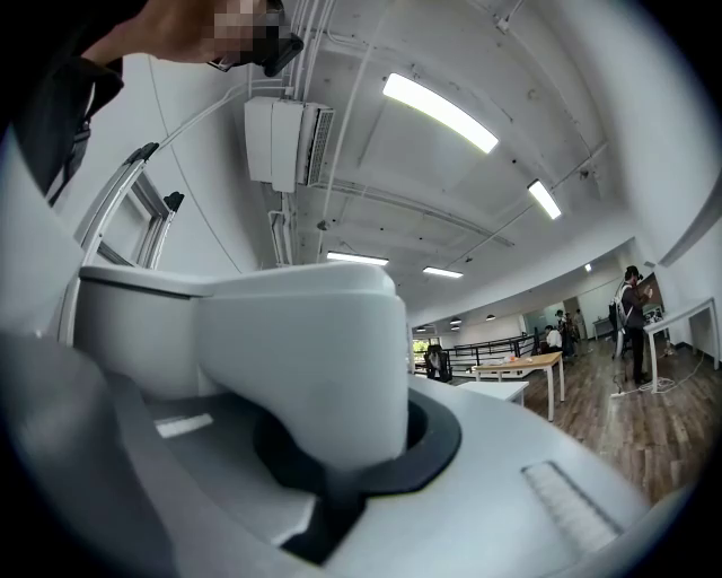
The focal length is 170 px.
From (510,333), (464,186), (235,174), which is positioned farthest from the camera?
(510,333)

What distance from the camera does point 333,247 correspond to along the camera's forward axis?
4.00 meters

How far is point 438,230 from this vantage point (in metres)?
3.36

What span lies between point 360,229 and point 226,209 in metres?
2.44

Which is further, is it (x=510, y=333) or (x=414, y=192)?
(x=510, y=333)

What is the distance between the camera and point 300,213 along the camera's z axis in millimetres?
2879

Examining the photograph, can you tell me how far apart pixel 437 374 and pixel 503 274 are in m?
2.98

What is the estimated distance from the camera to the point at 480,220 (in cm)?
279.6

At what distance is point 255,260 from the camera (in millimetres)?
2462

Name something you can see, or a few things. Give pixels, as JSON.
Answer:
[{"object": "handle", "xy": [305, 361]}]

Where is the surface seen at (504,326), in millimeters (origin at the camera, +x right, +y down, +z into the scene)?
(4723, 1387, 4681)

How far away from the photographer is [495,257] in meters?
3.82

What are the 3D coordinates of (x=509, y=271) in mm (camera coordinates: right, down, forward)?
(3607, -352, 3471)

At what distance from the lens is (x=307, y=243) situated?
378.9cm

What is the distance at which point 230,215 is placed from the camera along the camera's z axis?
1503mm

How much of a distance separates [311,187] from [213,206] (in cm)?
152.7

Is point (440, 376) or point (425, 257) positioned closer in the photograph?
point (440, 376)

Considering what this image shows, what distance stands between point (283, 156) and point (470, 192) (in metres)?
2.63
